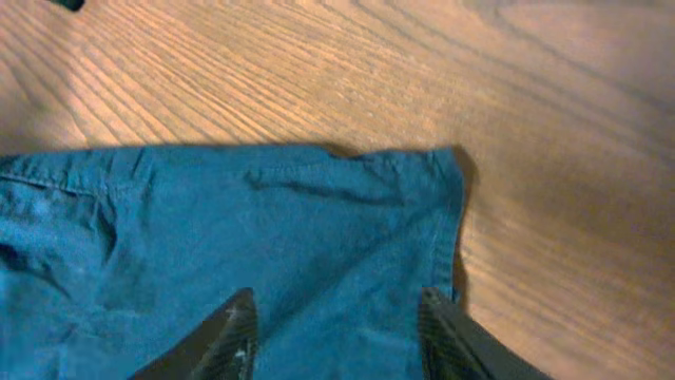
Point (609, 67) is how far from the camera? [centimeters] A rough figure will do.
21 cm
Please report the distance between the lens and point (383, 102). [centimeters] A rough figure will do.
24 cm
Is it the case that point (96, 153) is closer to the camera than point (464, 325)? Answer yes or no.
no
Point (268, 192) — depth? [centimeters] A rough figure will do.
25 cm
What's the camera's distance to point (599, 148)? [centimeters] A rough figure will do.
21 cm
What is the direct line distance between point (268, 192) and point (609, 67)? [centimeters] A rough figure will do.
24 cm
